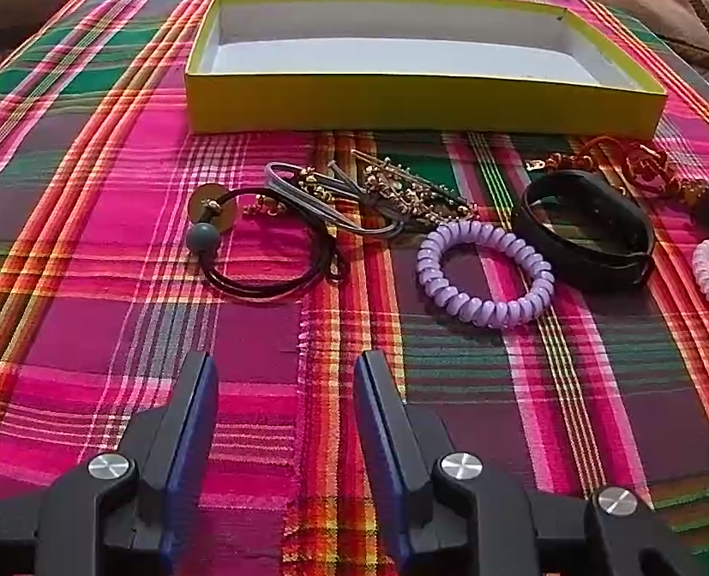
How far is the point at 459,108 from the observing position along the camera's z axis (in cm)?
25.7

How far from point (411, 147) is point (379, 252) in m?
0.078

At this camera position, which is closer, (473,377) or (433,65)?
(473,377)

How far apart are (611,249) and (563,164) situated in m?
0.057

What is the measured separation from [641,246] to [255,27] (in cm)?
29.4

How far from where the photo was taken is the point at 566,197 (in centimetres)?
23.1

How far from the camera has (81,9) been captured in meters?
0.385

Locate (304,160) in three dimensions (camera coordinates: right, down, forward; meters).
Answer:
(-0.023, -0.060, 0.242)

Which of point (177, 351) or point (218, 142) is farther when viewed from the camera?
point (218, 142)

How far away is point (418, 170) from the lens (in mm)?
243

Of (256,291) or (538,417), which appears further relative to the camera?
(256,291)

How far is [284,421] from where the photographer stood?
15.3 centimetres

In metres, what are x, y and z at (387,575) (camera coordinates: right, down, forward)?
(0.011, 0.075, 0.123)

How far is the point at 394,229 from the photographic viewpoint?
21.0cm

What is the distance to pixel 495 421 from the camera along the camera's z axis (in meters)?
0.157

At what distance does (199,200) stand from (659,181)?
23.8 centimetres

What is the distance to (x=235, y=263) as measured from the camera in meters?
0.196

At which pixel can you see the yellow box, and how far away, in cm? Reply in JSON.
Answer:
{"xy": [424, 111], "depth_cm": 25.6}
